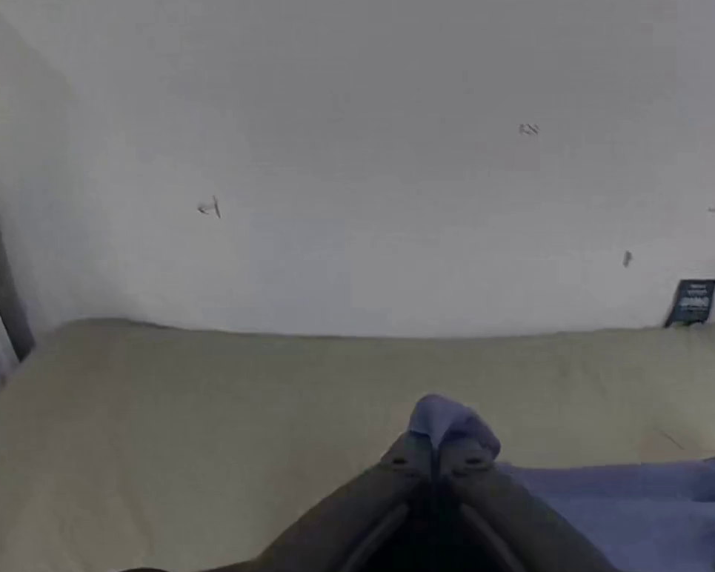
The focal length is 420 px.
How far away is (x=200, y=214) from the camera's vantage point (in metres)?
0.841

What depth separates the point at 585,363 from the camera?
2.712 ft

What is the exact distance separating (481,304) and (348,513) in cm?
91.3

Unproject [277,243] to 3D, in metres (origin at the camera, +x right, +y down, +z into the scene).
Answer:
(-0.168, -0.087, 0.871)

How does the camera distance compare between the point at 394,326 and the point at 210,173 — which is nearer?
the point at 210,173

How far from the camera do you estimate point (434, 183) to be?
81.2cm

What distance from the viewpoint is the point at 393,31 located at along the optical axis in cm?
67.2

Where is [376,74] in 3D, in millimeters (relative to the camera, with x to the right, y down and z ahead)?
(23, -388, 712)

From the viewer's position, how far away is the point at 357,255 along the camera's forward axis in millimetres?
884

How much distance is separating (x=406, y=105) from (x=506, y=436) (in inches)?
24.68

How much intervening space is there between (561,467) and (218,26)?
38.38 inches

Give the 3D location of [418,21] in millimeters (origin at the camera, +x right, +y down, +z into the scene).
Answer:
(93, -482, 661)

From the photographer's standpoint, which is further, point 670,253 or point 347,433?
point 670,253

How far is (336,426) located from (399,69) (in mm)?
644

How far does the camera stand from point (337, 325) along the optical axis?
37.82 inches

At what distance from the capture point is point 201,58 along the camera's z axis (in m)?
0.692

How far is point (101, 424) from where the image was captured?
25.29 inches

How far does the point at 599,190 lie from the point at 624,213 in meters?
0.106

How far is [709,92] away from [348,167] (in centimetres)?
88.6

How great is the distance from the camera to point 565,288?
932 millimetres
